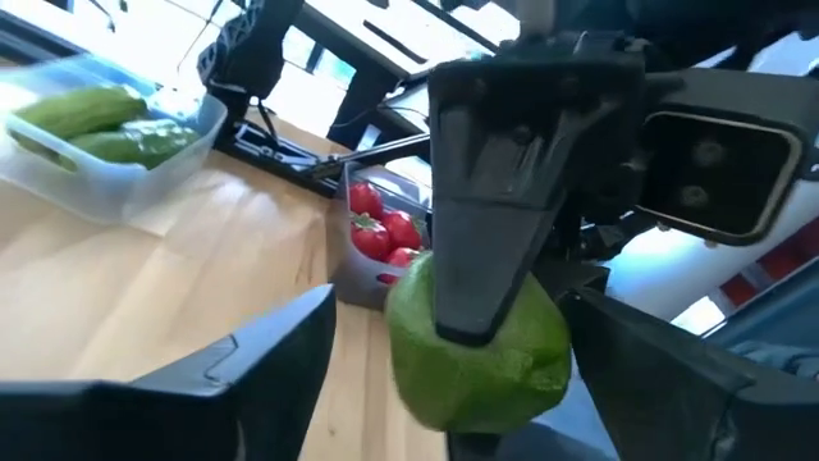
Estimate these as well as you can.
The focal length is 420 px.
Does the lime at (480, 346) lie closer than 4.9 cm to the tips of the claw? Answer yes or no.
Yes

